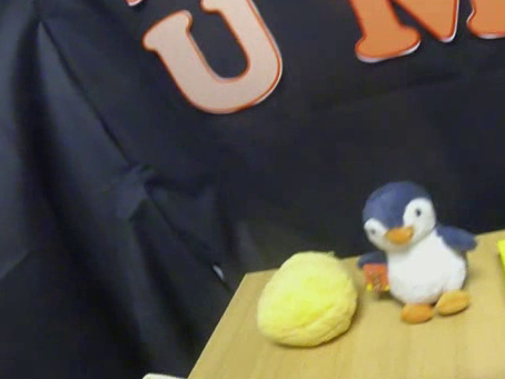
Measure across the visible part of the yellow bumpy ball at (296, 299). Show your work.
Physical size ≈ 14.6 cm
Opposite edges: (259, 299), (356, 299)
Apparent size = 356 - 259 = 97 px
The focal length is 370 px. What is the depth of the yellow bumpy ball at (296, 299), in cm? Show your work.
Distance from the camera = focal length × physical size / apparent size = 370 × 14.6 / 97 = 55.7 cm
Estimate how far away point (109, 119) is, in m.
0.89
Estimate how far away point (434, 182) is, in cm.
70.0
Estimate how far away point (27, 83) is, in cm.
73.9
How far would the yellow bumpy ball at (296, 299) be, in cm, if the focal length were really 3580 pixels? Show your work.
Distance from the camera = focal length × physical size / apparent size = 3580 × 14.6 / 97 = 538.8 cm
